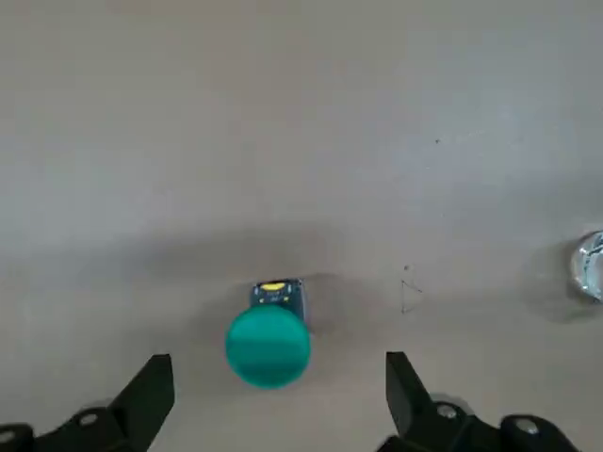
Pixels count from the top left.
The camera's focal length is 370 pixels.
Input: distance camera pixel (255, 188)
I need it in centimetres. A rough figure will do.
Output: 23 centimetres
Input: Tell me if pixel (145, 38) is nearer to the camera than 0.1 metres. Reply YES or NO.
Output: NO
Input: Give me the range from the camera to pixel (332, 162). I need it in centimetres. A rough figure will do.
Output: 23 centimetres
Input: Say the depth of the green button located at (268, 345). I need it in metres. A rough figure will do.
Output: 0.16 metres
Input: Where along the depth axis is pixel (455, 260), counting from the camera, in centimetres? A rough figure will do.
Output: 23 centimetres
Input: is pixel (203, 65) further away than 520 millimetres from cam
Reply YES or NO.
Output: NO
